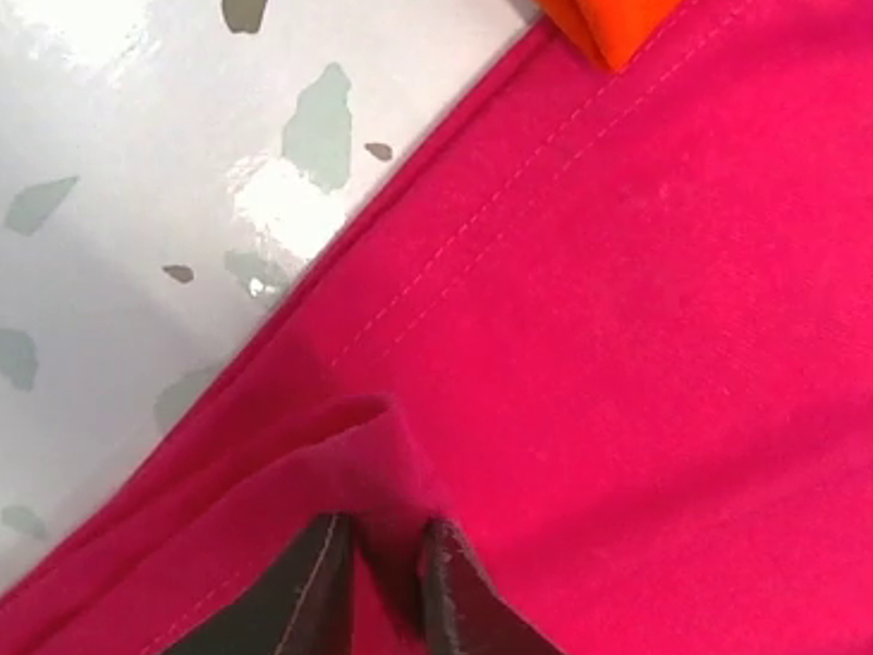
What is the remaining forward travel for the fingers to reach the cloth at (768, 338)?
6 cm.
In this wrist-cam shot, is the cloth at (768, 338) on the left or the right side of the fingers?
Right.
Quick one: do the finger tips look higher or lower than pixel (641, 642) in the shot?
Higher.
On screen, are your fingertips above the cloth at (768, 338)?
No.
